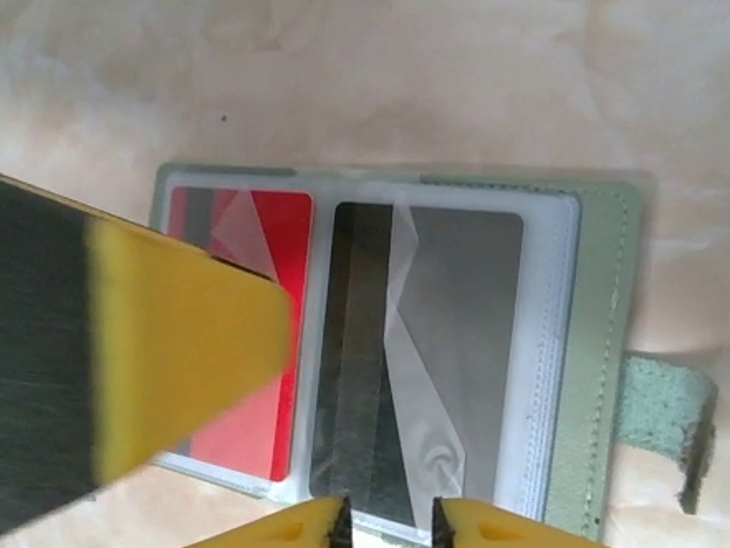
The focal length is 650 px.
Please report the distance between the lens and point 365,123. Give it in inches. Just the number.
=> 7.6
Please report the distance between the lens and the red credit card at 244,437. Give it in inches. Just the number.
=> 7.8
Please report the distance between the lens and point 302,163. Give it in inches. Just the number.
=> 8.0
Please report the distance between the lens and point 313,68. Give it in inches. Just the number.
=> 8.0
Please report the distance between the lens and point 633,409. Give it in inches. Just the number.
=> 6.0
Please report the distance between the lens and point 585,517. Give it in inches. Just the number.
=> 6.1
